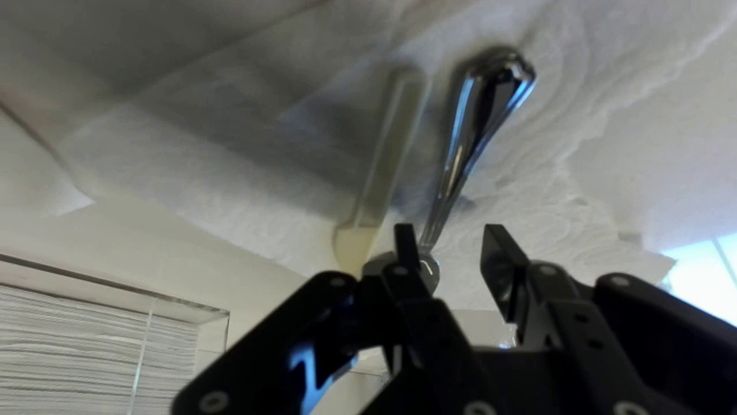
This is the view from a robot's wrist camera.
(1) the depth at the pale flat utensil at (x=386, y=161)?
Solution: The depth is 14.0 cm.
(2) Quick one: depth of the point at (x=532, y=87)?
Solution: 11.4 cm from the camera.
(3) Who's closer to the camera, the point at (x=348, y=69) or the point at (x=218, y=331)?
Solution: Closer: the point at (x=348, y=69)
(4) How far away from the viewer does the point at (x=714, y=217) sit?
Solution: 19.0 cm.
